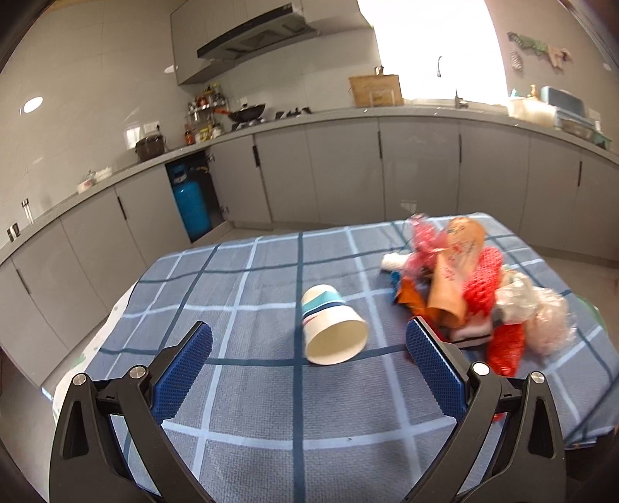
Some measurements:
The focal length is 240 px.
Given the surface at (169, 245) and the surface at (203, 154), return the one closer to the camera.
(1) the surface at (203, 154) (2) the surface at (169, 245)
(2)
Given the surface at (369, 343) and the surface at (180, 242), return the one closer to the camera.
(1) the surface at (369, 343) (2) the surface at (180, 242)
(1)
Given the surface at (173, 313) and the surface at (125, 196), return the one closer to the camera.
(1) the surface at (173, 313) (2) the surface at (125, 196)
(1)
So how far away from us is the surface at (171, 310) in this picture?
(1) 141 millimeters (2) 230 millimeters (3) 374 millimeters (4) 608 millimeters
(3)
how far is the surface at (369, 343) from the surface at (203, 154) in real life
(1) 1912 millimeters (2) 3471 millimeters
(1)
